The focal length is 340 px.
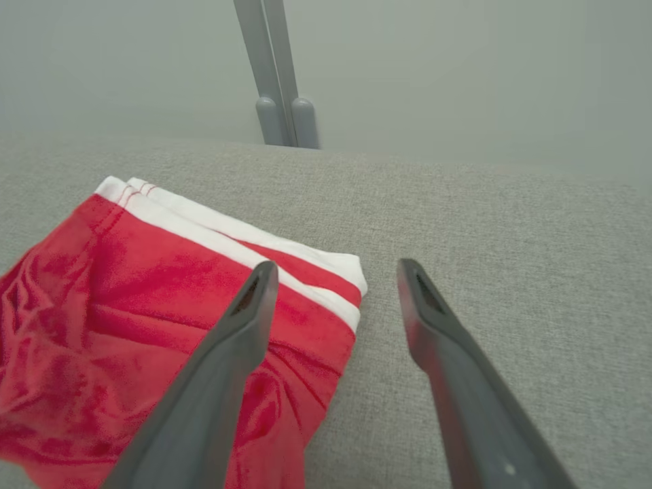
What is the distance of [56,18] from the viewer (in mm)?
559

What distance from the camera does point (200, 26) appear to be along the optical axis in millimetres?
529

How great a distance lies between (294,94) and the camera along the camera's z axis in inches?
23.40

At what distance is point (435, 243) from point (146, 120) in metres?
0.714

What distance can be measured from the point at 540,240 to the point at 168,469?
237 mm

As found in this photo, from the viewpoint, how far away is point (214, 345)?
7.7cm

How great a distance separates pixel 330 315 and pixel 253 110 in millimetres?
577

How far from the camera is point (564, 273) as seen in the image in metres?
0.201

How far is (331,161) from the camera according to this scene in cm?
30.2

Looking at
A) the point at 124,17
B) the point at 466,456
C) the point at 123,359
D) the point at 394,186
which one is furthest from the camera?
the point at 124,17

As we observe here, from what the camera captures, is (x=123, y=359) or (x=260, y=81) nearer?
(x=123, y=359)

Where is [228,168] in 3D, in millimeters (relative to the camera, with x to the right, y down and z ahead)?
(-86, -68, 297)

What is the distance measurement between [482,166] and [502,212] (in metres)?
0.064

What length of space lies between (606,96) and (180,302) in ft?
2.055

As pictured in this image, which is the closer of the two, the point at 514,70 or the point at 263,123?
the point at 514,70

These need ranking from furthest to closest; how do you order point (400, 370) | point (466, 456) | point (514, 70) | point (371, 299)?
point (514, 70) > point (371, 299) > point (400, 370) > point (466, 456)

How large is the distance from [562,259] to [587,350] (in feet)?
0.197

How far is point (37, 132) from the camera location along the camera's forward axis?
14.62 inches

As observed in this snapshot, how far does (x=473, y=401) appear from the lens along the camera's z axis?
6.6 cm

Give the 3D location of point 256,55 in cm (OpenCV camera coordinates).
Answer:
(-11.4, -31.3, 54.9)

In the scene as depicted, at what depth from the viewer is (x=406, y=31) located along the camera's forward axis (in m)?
0.473

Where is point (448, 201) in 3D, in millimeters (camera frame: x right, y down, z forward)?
(91, -32, 249)

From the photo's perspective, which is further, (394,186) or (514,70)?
(514,70)
